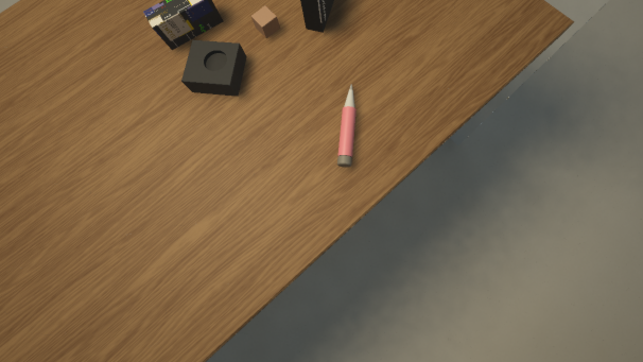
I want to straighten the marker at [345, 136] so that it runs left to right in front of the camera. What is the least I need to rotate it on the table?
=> 84 degrees
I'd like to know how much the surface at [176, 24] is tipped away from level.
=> 90 degrees
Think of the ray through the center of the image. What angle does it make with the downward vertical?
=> 13 degrees
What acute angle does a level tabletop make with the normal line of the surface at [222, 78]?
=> 89 degrees
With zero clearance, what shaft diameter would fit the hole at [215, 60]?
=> 3.1 cm
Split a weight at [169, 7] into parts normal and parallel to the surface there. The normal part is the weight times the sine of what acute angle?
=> 90 degrees
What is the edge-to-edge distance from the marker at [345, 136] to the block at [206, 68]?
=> 14.6 cm
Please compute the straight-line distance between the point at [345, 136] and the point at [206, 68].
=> 20.4 cm
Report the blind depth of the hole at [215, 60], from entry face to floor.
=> 0.7 cm
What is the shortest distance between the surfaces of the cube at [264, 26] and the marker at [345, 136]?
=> 14.2 cm
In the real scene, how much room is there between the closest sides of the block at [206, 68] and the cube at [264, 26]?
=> 3.9 cm
